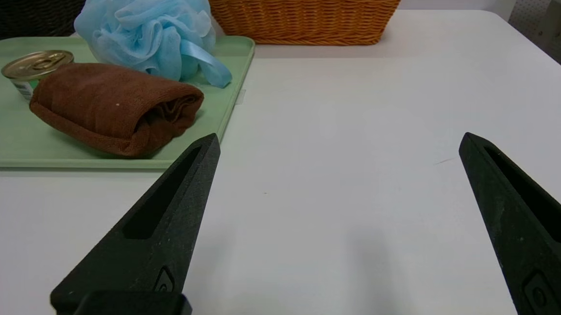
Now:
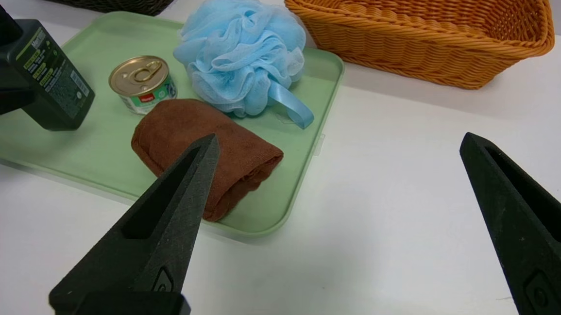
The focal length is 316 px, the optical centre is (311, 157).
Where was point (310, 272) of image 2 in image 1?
[248, 184]
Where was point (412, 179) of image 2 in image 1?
[334, 104]
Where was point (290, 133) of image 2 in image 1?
[210, 92]
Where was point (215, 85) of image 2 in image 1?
[123, 43]
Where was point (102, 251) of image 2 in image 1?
on the gripper
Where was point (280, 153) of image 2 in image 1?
[200, 93]
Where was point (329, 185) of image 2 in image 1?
[256, 121]
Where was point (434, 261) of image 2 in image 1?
[369, 151]
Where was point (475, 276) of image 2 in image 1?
[409, 154]
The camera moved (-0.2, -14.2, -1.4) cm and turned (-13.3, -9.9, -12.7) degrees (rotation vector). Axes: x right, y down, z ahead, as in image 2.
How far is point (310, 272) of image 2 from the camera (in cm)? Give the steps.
Same point in image 1: (248, 184)
Lens distortion: small
Without the rotation = (248, 184) rotated by (13.3, 9.9, 12.7) degrees = (307, 102)
Shift in y = 102 - 272 = -170 px
Pixels from centre = 102 - 157 = -55 px
Depth = (focal length * move down - pixels from centre * move ahead) / shift = (316 * (-14.2) - (-55) * (-1.4)) / (-170) = (-4487.2 - 77) / (-170) = -4564.2 / (-170) = 26.8 cm
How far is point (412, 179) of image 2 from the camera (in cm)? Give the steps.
Same point in image 1: (334, 104)
Lens distortion: small
Without the rotation = (334, 104) rotated by (13.3, 9.9, 12.7) degrees = (415, 35)
Shift in y = 35 - 179 = -144 px
Pixels from centre = 35 - 157 = -122 px
Depth = (focal length * move down - pixels from centre * move ahead) / shift = (316 * (-14.2) - (-122) * (-1.4)) / (-144) = (-4487.2 - 170.8) / (-144) = -4658 / (-144) = 32.3 cm
